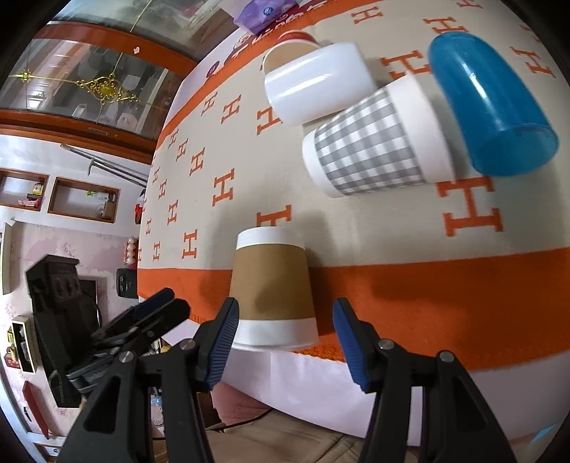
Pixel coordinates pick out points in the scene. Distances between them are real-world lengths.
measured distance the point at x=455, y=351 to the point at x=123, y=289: 67.5 inches
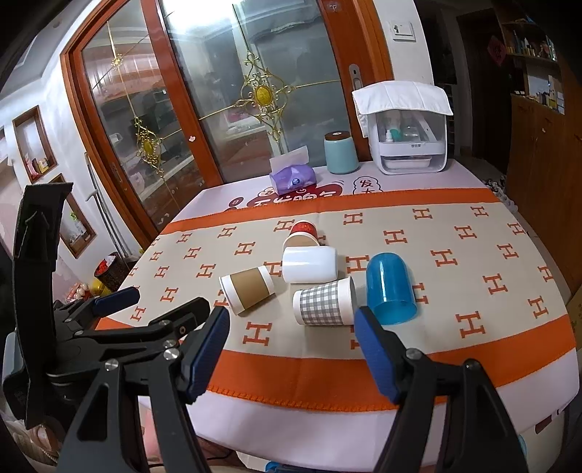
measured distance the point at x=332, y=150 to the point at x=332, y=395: 26.5 inches
